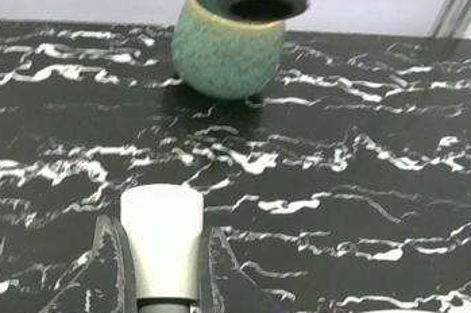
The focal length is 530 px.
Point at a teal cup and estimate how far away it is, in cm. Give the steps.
Position in the image: (224, 55)
Endpoints: (177, 23), (275, 74)
Span in the image = √((275 - 177)² + (74 - 23)²) = 110 px
Real span ≈ 10.4 cm
Distance from the camera = focal length · real span / span in the image = 530 · 10.4 / 110 = 50.1 cm
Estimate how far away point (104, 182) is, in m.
0.411
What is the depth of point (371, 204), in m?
0.442
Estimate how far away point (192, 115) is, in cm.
49.5
